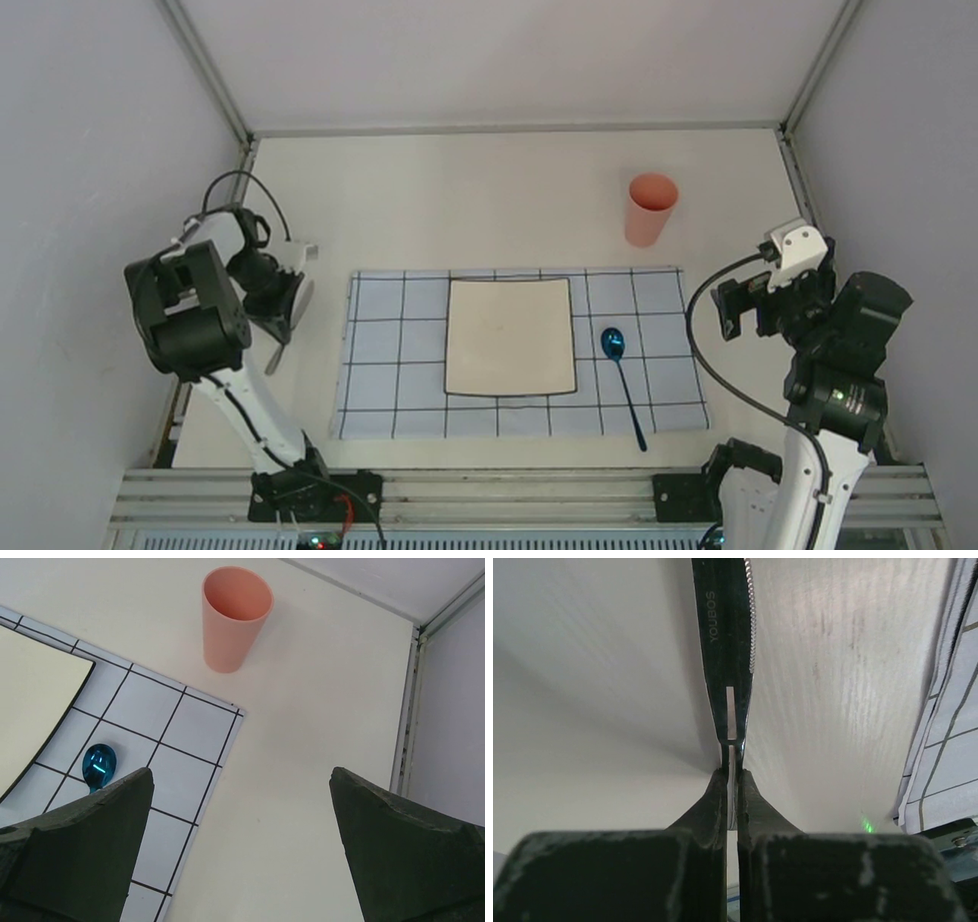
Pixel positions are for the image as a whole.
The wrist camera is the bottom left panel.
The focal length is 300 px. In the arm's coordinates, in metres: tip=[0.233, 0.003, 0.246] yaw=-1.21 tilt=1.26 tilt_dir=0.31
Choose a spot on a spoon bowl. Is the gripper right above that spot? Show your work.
Spoon bowl: at (98, 767)
Spot straight below the gripper: (208, 820)
Error right in the picture ~ -0.132 m
Error up in the picture ~ 0.055 m
Picture right, in the arm's axes = (cos(yaw), sin(yaw)) = (cos(-1.21), sin(-1.21)) = (0.353, -0.936)
Picture up, in the arm's axes = (-sin(yaw), cos(yaw)) = (0.936, 0.353)
Move = error right * picture right + error up * picture up = -0.132 * (0.353, -0.936) + 0.055 * (0.936, 0.353) = (0.005, 0.143) m
New position = tip + move = (0.233, 0.003) + (0.005, 0.143) = (0.238, 0.146) m
Length of the move = sqrt(0.005**2 + 0.143**2) = 0.143 m
Lined up (within 0.02 m)? 0.143 >= 0.02, so no
